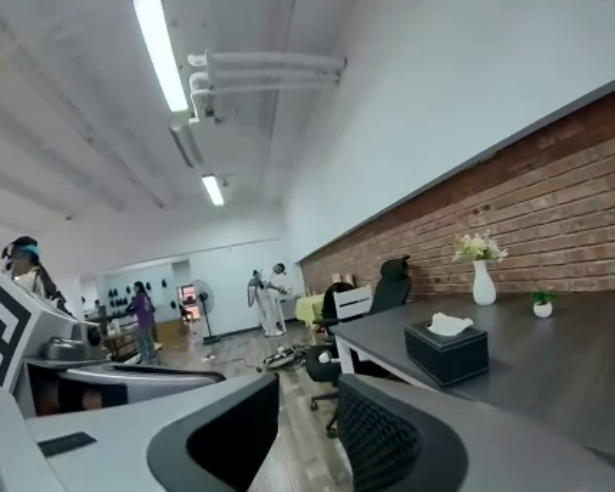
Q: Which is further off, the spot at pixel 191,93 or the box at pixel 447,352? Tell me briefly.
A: The spot at pixel 191,93, I'd say.
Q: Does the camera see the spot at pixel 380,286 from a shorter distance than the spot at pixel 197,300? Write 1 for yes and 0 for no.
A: 1
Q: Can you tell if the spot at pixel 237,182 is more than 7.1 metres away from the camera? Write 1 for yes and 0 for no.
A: 0
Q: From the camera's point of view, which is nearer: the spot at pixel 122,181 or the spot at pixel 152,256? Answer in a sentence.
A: The nearer one is the spot at pixel 122,181.
